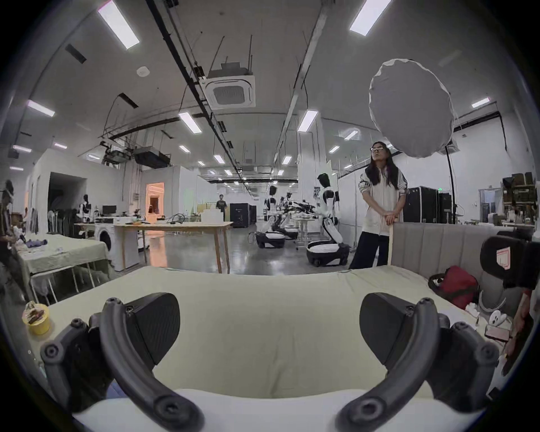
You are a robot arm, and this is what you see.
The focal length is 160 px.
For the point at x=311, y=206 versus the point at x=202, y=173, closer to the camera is the point at x=311, y=206.
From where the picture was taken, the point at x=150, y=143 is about 5.29 metres away.
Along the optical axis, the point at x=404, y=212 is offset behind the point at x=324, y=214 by 0.81 metres.
